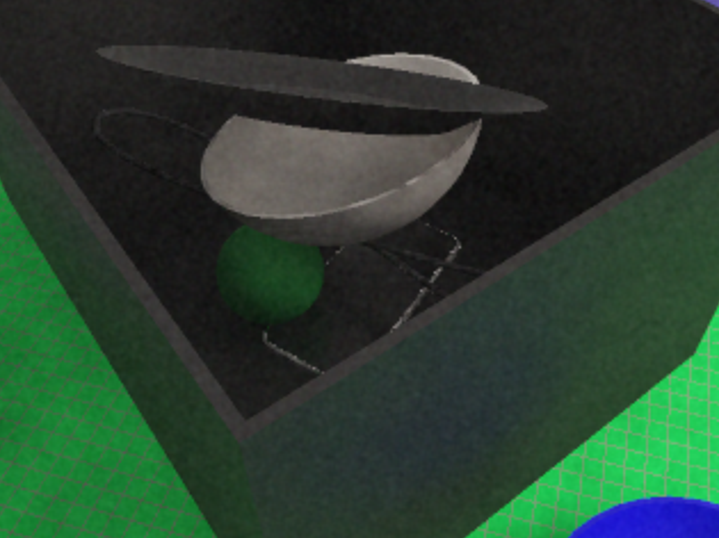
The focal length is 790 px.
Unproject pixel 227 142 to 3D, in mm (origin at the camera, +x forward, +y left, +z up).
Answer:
(496, 83, 81)

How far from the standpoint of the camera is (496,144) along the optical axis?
56.2 cm

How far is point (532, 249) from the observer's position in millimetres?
267

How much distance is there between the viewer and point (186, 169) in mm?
620

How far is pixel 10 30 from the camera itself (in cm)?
51.6

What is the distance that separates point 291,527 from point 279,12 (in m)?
0.46

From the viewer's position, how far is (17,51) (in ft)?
1.73

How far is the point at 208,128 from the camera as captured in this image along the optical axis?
65.3 cm

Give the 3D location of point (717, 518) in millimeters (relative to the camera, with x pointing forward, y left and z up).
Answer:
(396, -180, -125)

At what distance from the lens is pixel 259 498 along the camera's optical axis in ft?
0.82

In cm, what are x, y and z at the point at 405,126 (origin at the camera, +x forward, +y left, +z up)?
(33.1, -1.9, 6.1)

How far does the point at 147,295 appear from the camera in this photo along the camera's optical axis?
0.847 ft

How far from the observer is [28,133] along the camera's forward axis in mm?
313
